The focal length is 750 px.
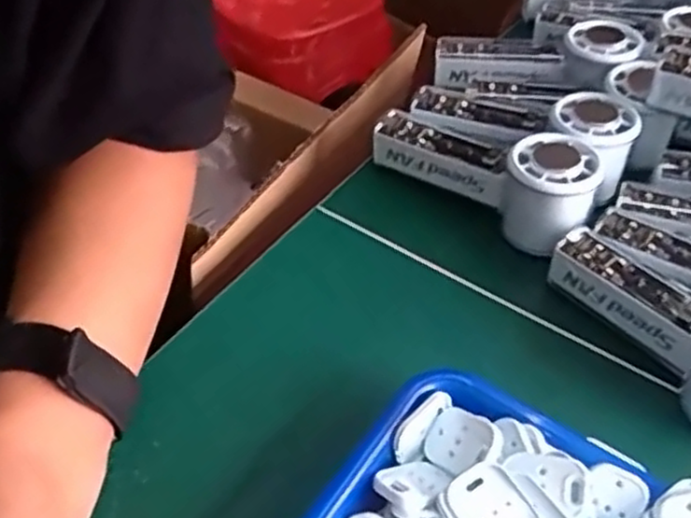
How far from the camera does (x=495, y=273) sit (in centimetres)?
47.4

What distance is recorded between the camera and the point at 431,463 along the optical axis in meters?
0.360

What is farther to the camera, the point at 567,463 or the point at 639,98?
the point at 639,98

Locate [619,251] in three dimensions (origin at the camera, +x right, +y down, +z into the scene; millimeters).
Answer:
(163, -4, 443)

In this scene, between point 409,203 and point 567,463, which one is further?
point 409,203

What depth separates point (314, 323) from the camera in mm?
452

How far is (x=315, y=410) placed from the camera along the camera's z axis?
16.20 inches

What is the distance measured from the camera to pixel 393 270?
483 millimetres

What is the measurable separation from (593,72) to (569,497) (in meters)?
0.347

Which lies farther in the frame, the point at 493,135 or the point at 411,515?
the point at 493,135

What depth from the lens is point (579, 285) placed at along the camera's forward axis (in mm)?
446

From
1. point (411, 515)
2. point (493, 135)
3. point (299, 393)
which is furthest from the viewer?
point (493, 135)

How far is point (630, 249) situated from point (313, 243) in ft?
0.647

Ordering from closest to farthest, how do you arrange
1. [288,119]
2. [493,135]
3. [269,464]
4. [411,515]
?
1. [411,515]
2. [269,464]
3. [493,135]
4. [288,119]

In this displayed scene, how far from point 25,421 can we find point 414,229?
29.1 centimetres

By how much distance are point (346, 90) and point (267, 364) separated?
0.966 meters

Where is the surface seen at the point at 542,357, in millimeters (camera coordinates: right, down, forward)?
(119, 59, 447)

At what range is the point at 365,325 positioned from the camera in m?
0.458

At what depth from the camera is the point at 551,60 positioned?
1.908 ft

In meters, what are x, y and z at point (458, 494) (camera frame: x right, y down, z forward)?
(0.050, 0.104, 0.326)

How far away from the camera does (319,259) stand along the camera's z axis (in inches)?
19.20

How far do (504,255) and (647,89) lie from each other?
14.9cm

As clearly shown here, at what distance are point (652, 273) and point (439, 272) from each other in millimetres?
125
